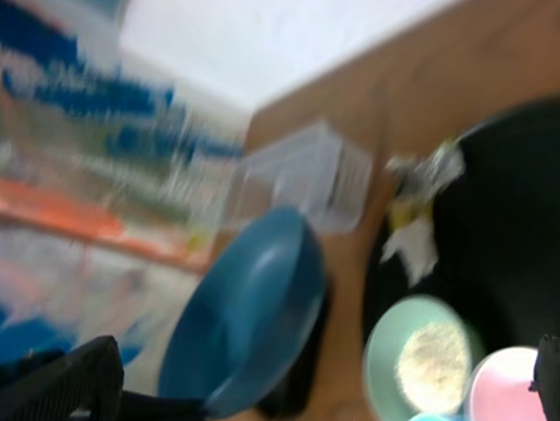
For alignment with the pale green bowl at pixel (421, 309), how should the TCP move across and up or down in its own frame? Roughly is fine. 0.09 m to the right, 0.17 m down
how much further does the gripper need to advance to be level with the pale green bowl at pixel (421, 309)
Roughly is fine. 0.24 m
